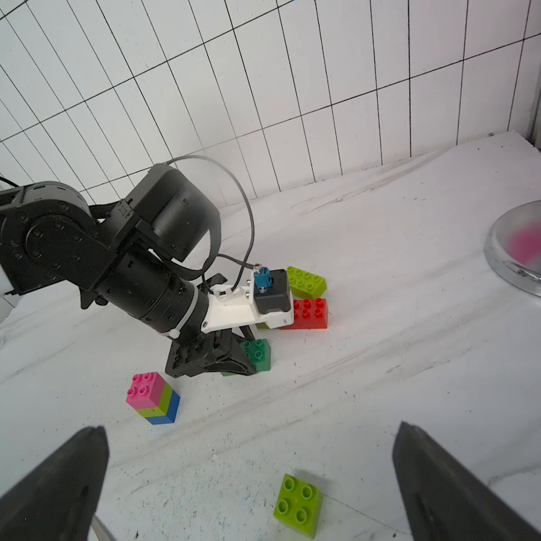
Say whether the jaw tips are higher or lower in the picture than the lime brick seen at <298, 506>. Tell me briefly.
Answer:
In the picture, the jaw tips appear higher than the lime brick seen at <298, 506>.
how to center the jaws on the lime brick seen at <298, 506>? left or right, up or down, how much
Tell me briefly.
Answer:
0.040 m to the right and 0.189 m down.
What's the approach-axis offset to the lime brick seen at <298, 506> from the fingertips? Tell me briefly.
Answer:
I'd say 0.082 m.
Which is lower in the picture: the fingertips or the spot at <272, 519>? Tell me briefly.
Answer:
The spot at <272, 519> is lower in the picture.
